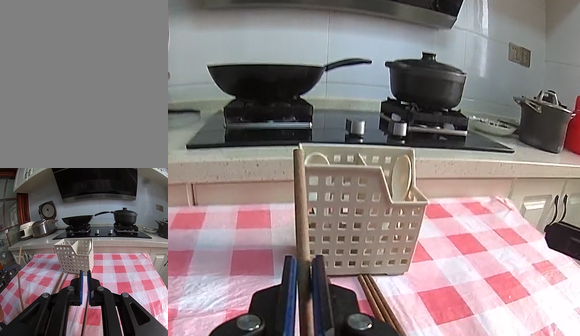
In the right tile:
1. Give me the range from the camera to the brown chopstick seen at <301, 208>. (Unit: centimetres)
It's 16.0 centimetres away.
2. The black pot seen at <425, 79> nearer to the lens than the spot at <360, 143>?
No
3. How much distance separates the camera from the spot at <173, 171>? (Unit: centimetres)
Somewhere near 40.7 centimetres.
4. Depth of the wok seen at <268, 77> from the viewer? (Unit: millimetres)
It's 612 millimetres away.
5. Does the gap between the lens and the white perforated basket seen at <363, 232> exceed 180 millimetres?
Yes
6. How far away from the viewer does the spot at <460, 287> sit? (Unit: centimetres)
About 36.3 centimetres from the camera.
